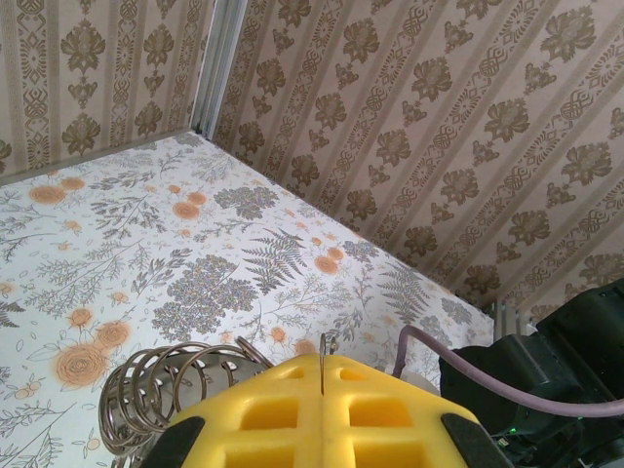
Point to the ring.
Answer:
(161,390)

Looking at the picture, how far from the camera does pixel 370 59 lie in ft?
2.18

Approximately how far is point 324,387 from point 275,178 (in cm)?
80.1

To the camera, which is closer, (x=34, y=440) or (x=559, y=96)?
(x=34, y=440)

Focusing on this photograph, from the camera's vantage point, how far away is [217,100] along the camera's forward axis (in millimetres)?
818

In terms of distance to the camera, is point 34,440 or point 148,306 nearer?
point 34,440

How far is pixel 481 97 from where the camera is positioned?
619mm

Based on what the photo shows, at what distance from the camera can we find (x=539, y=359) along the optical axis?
244 mm

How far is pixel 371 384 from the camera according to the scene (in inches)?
2.92

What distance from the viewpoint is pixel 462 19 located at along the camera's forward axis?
587mm

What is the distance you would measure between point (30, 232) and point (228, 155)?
395mm

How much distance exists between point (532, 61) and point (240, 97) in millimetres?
543

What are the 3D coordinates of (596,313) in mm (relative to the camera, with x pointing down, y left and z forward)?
(58, -206, 275)

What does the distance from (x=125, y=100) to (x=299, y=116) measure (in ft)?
1.04

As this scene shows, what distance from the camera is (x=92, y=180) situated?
564 millimetres

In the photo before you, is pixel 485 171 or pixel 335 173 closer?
pixel 485 171

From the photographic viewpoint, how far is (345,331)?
20.86 inches

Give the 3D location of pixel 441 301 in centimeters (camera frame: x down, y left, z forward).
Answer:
(11.9, -22.3, 67.1)
